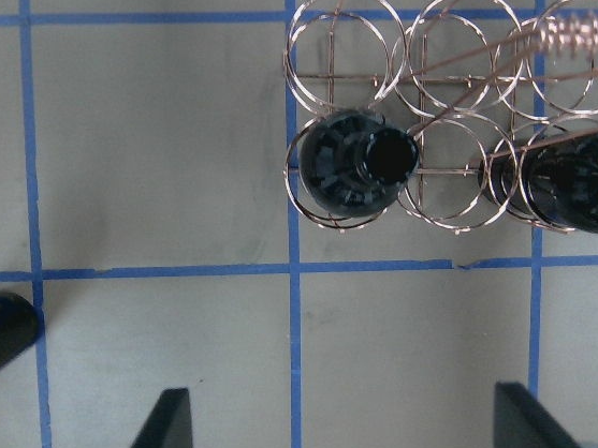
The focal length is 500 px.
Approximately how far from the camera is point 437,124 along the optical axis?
469 mm

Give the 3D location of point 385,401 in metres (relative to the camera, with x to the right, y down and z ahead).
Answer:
(0.087, 0.177, 0.497)

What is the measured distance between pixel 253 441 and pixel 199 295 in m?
0.157

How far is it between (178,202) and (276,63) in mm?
159

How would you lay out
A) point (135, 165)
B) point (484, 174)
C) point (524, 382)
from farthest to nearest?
1. point (524, 382)
2. point (135, 165)
3. point (484, 174)

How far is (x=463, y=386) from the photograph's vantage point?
49.8cm

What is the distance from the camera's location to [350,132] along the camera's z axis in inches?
11.34

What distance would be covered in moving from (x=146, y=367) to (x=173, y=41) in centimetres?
31.1

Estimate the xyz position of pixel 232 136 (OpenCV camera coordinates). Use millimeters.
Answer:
(-63, -82, 466)

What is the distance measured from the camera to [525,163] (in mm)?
369

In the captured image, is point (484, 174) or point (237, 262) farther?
point (237, 262)

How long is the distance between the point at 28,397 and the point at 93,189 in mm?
214

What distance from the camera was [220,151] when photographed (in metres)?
0.467

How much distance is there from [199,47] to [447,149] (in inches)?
9.91

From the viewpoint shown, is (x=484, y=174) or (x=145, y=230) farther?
(x=145, y=230)

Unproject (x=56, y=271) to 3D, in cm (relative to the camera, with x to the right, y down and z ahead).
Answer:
(-23.1, 4.5, 47.6)

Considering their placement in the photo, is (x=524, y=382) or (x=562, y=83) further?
(x=524, y=382)

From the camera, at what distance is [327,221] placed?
0.470 m

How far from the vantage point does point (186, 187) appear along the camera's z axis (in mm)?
470

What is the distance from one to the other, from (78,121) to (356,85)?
0.857ft

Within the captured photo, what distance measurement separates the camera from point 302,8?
1.487ft

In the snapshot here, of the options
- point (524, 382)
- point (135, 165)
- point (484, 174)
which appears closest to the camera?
point (484, 174)

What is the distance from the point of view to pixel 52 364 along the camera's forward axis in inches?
19.12
